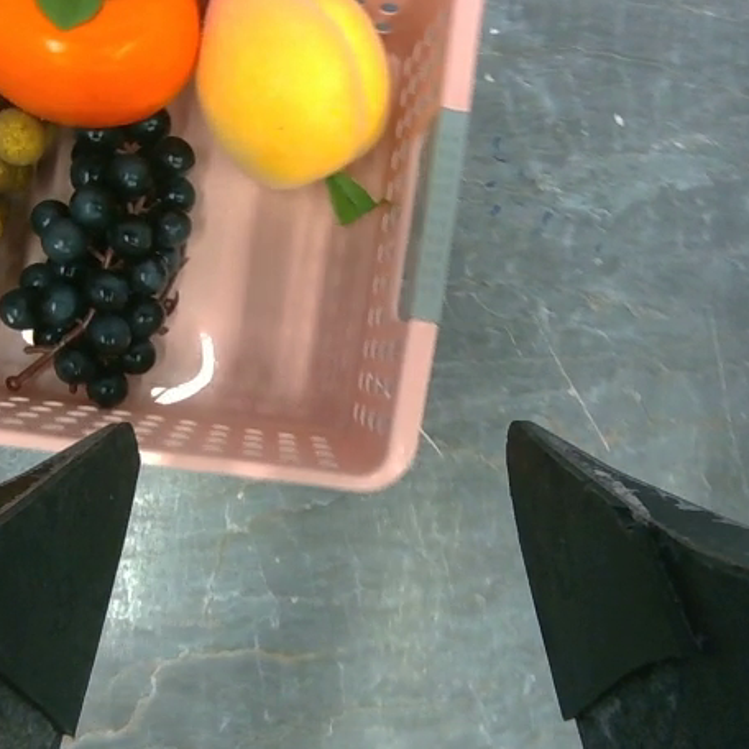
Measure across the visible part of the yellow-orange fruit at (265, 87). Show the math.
Physical size ~ 7.6 cm
Edge pixels: (197, 81), (390, 99)
Size in pixels = sqrt((390 - 197)**2 + (99 - 81)**2) = 194 px
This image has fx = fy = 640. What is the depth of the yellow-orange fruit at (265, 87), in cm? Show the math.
Depth = focal length * physical size / size in pixels = 640 * 7.6 / 194 = 25.1 cm
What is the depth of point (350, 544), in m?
0.32
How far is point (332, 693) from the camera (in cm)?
31.7
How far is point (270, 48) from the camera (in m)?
0.23
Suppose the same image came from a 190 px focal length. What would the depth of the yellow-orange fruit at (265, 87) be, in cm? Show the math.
Depth = focal length * physical size / size in pixels = 190 * 7.6 / 194 = 7.4 cm
